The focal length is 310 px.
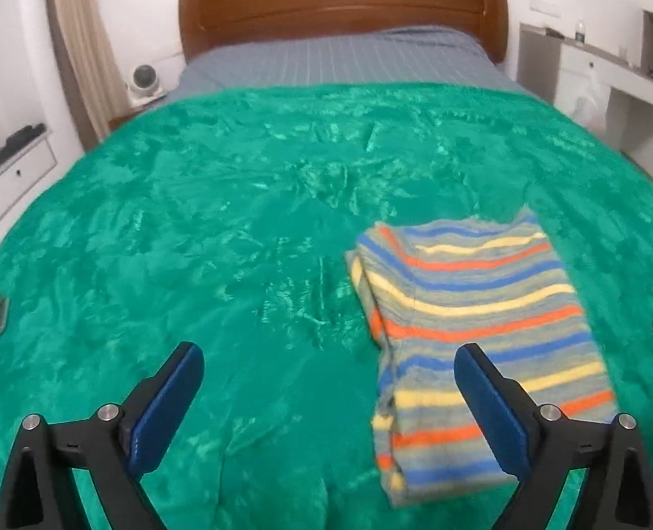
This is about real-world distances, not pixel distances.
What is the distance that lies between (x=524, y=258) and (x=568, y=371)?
140mm

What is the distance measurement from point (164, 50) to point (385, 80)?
59.79 inches

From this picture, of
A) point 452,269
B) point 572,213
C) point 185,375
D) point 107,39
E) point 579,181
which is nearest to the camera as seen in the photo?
point 185,375

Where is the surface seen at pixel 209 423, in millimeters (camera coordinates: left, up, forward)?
(86, -117, 201)

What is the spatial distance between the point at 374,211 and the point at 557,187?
31.6 cm

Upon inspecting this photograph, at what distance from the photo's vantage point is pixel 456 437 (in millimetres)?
174

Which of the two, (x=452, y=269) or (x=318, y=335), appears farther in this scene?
(x=452, y=269)

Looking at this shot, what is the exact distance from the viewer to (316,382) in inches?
8.75

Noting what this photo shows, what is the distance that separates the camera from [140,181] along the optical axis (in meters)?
0.49

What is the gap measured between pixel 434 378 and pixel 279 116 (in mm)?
645

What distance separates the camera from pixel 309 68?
1067 millimetres

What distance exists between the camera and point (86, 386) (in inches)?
8.58

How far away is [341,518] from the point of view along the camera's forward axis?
5.91 inches

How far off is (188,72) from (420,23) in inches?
48.82

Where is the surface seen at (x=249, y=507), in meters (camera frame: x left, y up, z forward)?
(0.050, -0.159, 0.156)

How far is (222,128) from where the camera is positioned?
637mm

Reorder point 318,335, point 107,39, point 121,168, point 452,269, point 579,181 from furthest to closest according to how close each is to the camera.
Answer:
1. point 107,39
2. point 121,168
3. point 579,181
4. point 452,269
5. point 318,335

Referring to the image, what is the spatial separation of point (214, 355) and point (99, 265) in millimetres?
233

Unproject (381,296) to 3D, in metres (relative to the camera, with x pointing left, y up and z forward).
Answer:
(-0.046, -0.027, 0.262)

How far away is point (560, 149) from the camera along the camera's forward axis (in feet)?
1.62

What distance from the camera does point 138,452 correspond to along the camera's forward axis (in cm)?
5.8

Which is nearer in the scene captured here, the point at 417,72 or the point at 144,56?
the point at 417,72

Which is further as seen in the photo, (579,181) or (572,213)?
(579,181)
